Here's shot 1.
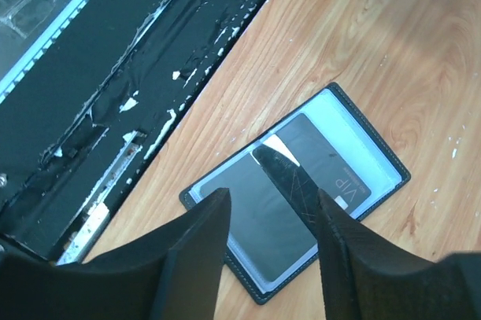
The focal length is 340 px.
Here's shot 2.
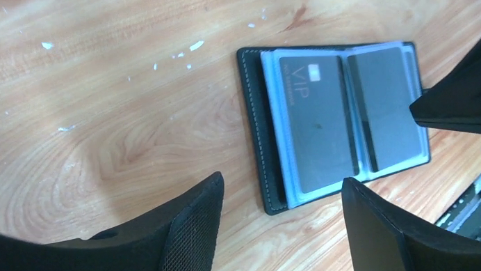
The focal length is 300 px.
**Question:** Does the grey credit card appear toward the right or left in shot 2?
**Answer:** Right

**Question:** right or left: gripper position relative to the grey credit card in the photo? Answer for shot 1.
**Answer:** Left

